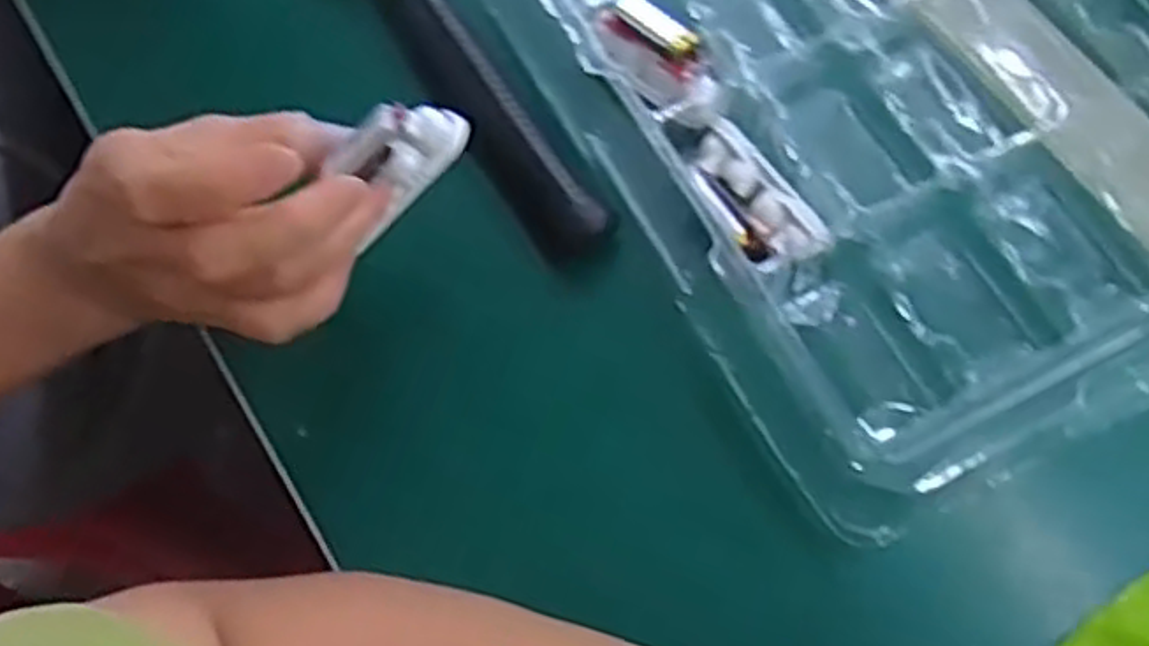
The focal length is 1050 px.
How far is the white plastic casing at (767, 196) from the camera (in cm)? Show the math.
Edge pixels: (704, 132), (817, 255)
True size ≈ 5.9 cm
Size in pixels = √((817 − 704)² + (255 − 132)²) = 167 px
Depth = focal length × true size / size in pixels = 1050 × 5.9 / 167 = 37.1 cm
